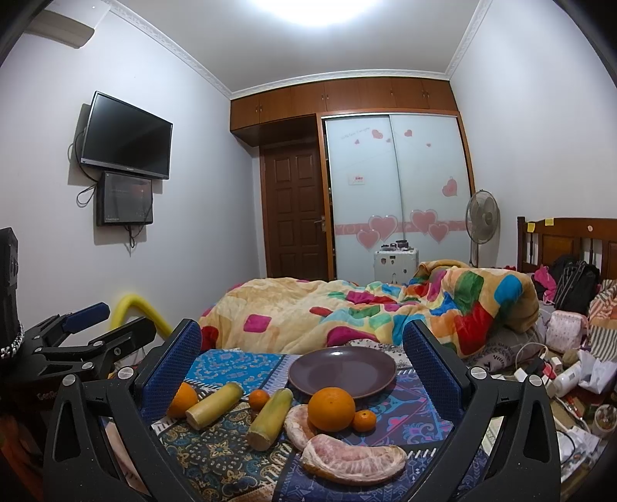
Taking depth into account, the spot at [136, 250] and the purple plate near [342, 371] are 141 centimetres apart.
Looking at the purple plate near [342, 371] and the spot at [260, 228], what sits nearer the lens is the purple plate near [342, 371].
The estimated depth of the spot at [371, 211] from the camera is 220 centimetres.
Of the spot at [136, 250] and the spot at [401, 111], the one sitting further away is the spot at [401, 111].
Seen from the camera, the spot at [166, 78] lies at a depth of 129 centimetres.
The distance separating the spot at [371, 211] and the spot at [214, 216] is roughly 151 centimetres.
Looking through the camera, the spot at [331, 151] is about 223 centimetres away.
